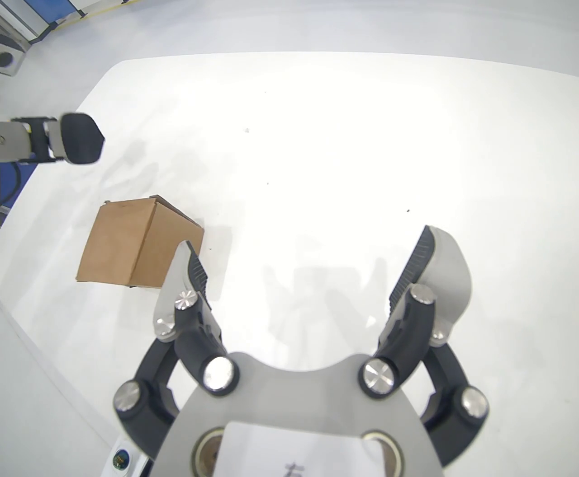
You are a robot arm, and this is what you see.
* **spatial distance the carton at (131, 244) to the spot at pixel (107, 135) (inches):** 15.4
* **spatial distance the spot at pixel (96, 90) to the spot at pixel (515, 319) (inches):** 35.3
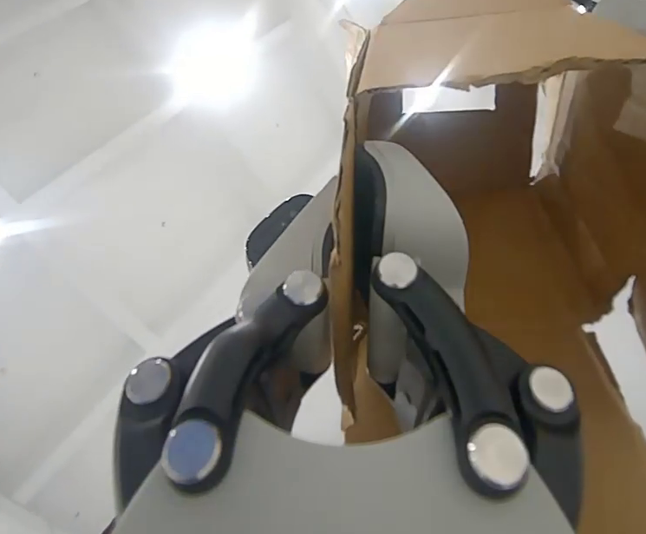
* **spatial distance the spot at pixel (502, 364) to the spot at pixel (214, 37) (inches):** 162.4
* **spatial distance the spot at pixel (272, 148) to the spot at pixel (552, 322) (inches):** 154.9
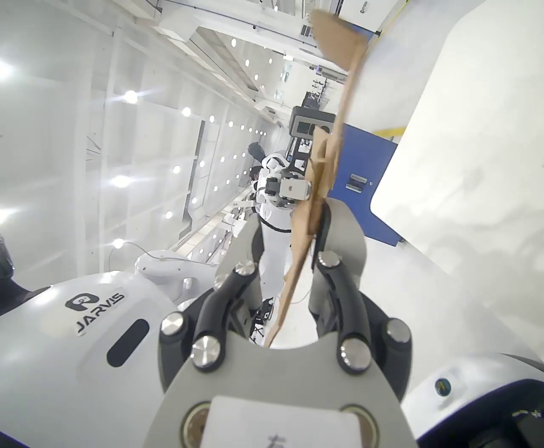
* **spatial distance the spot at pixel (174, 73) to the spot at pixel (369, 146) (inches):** 190.9
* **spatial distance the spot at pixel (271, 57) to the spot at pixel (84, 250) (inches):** 274.4
